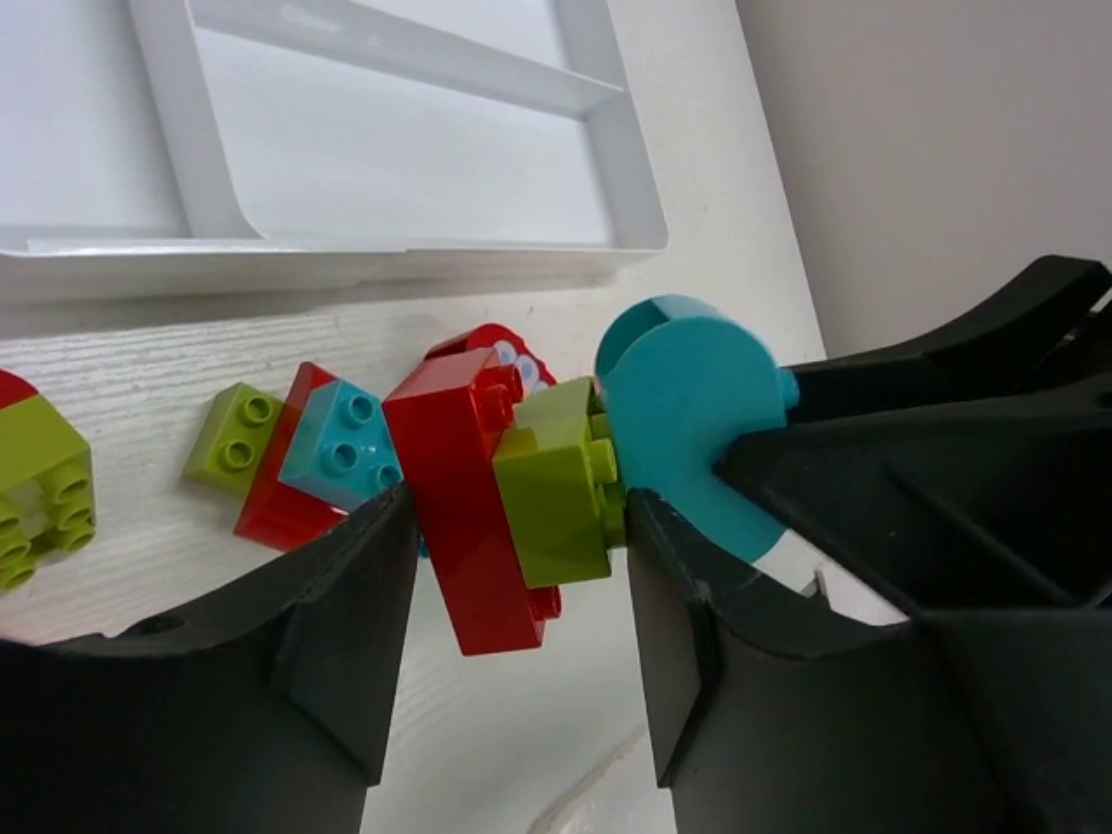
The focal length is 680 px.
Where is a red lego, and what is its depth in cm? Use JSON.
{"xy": [449, 412], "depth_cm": 13.5}
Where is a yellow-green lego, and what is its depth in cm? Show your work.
Position in the image: (553, 461)
Edges: (503, 500), (617, 471)
Apparent size = √((617 − 503)² + (500 − 471)²) = 118 px
Actual size ≈ 2.4 cm
Depth = focal length × actual size ÷ apparent size = 680 × 2.4 ÷ 118 = 13.8 cm
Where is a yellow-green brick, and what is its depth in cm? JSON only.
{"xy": [47, 513], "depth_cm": 16.9}
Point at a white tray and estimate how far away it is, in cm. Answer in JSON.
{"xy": [191, 143], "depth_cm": 21.7}
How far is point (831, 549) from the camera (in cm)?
15.4
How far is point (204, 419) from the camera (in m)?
0.228
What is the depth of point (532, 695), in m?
0.312
